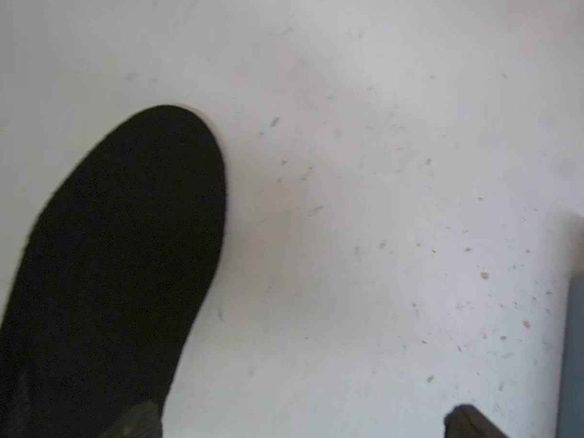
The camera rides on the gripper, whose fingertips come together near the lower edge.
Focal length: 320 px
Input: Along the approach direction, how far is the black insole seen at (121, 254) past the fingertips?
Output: 7.1 centimetres.
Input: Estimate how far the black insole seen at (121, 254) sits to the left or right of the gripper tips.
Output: 8.7 centimetres left.
